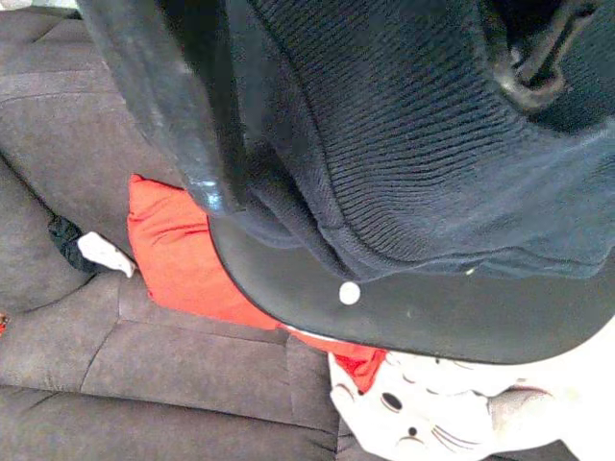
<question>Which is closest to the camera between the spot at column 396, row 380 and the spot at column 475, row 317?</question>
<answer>The spot at column 475, row 317</answer>
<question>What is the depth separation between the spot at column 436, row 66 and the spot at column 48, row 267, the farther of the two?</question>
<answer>Approx. 862 mm</answer>
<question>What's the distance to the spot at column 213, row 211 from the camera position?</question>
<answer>Approx. 87 mm</answer>
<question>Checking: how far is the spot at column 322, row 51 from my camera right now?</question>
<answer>Approx. 79 mm</answer>
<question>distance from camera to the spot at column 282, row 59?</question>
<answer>Approx. 84 mm</answer>
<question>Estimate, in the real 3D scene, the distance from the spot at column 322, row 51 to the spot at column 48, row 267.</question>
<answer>Approx. 1063 mm</answer>
